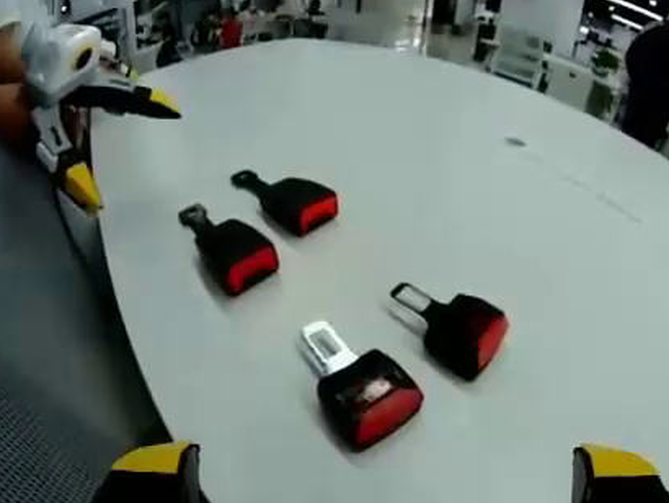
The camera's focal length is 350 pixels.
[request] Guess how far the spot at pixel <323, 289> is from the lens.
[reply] Somewhere near 11.0 inches.
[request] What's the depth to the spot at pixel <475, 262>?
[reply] Close to 11.9 inches.
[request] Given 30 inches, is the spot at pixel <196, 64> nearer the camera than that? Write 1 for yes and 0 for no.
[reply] 0
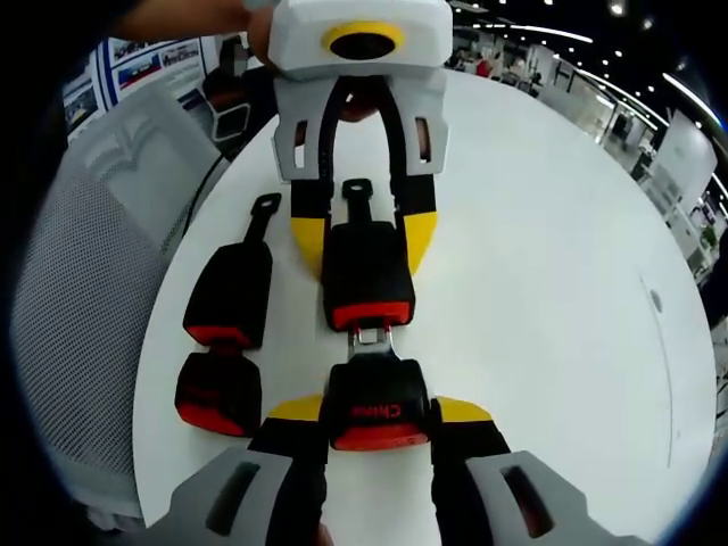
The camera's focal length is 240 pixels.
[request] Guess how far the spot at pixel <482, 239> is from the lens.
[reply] Somewhere near 8.0 inches.
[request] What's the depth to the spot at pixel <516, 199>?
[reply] Close to 9.6 inches.
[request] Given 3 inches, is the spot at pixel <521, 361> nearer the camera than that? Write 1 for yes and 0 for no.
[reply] 0
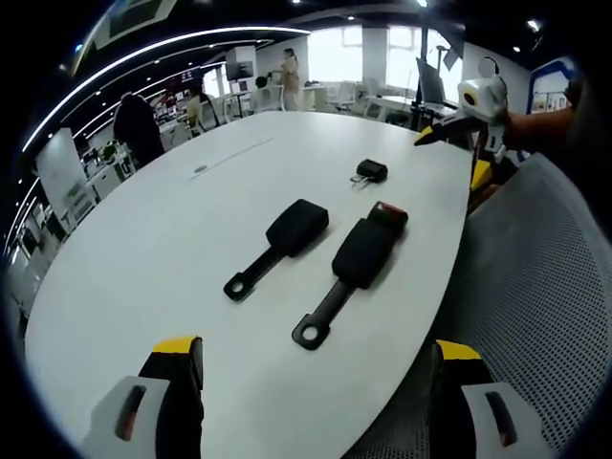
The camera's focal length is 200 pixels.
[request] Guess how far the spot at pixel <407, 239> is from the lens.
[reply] Somewhere near 10.1 inches.
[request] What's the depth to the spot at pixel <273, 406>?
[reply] Close to 5.2 inches.
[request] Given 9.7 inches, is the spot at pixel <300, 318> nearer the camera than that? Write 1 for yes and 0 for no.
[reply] 1
